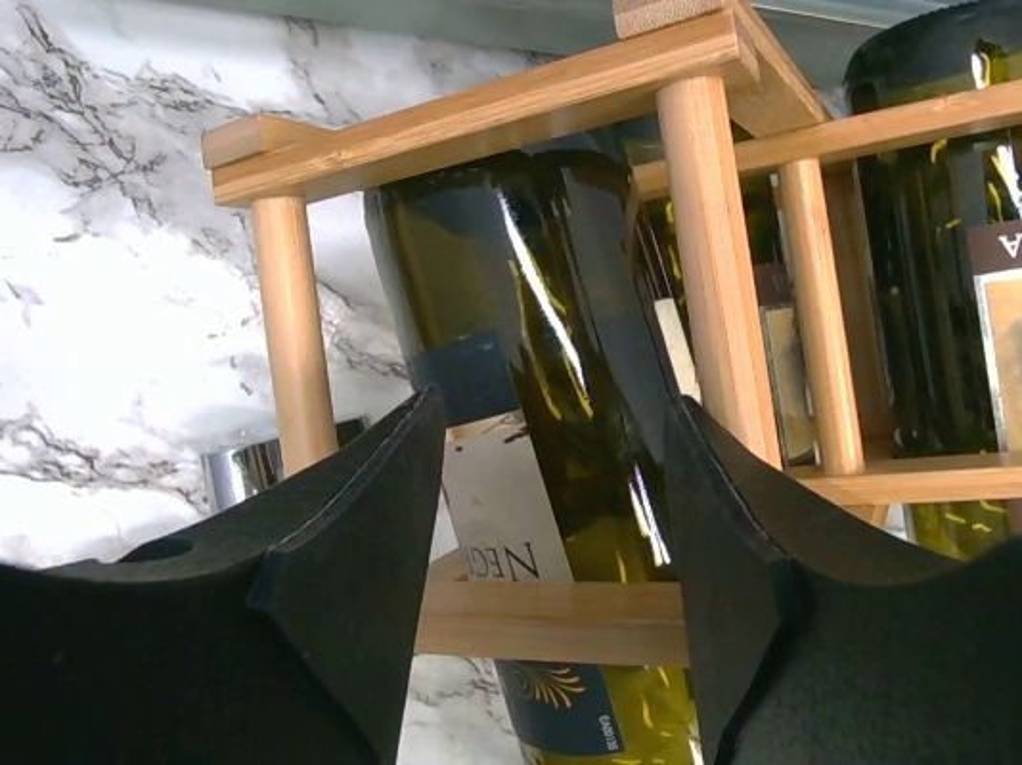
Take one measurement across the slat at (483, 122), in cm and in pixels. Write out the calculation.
Real size ≈ 1.4 cm
Edge pixels: (473, 88), (493, 154)
Size in pixels = √((493 − 473)² + (154 − 88)²) = 69 px
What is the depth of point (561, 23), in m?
0.31
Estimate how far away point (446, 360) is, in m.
0.17
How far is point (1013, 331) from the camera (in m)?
0.23
